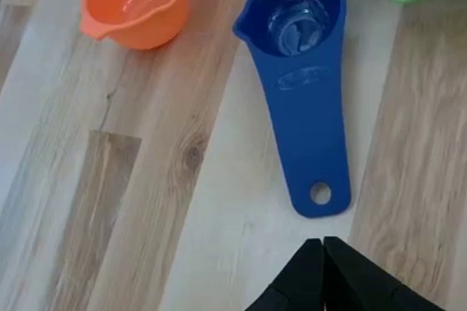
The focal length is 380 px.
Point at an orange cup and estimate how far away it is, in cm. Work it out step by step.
Position in the image: (136, 6)
Edges: (83, 11), (189, 11)
Size in pixels = 189 - 83 = 106 px
Physical size ≈ 5.9 cm
Depth = focal length × physical size / size in pixels = 380 × 5.9 / 106 = 21.2 cm
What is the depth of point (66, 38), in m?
0.264
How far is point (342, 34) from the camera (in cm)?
18.0
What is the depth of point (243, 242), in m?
0.193
